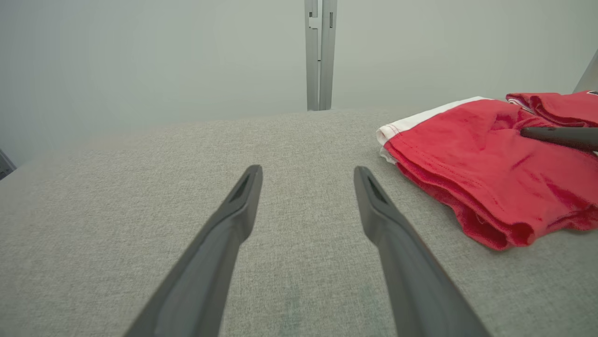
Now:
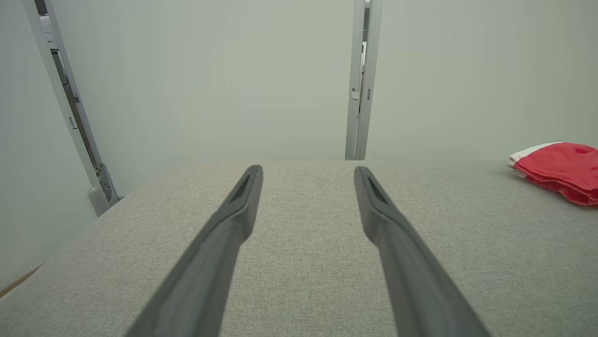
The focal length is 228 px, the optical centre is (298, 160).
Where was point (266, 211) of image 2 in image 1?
[166, 213]
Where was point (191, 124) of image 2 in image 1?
[96, 80]
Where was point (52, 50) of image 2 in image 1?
out of view
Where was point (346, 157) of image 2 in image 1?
[309, 107]
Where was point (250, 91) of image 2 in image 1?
[167, 24]
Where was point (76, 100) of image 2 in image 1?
out of view
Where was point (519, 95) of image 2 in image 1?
[508, 18]
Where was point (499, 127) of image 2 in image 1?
[482, 59]
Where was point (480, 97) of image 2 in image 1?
[464, 21]
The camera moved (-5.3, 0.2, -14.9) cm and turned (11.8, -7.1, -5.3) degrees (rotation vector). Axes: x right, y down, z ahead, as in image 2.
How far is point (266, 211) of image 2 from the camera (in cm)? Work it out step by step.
Same point in image 1: (166, 213)
Lens distortion: small
Without the rotation = (166, 213) rotated by (-11.8, 7.1, 5.3) degrees = (188, 249)
Parallax in x = 188 − 266 = -78 px
Pixels from centre = 188 − 298 = -110 px
Depth = (focal length × move right − pixels from centre × move ahead) ÷ parallax = (228 × (-5.3) − (-110) × (-14.9)) ÷ (-78) = (-1208.4 − 1639) ÷ (-78) = -2847.4 ÷ (-78) = 36.5 cm
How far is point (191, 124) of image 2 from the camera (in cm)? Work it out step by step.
Same point in image 1: (96, 80)
Lens distortion: too large to triangulate
Depth by eye ≈ 84.0 cm
